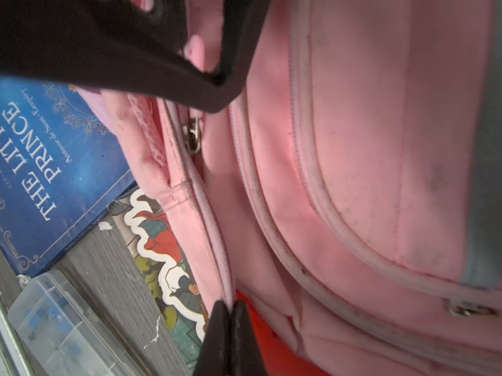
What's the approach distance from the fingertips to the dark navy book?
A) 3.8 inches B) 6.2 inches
A)
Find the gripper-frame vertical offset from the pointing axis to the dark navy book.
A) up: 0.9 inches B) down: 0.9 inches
A)
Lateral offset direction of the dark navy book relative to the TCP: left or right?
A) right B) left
B)
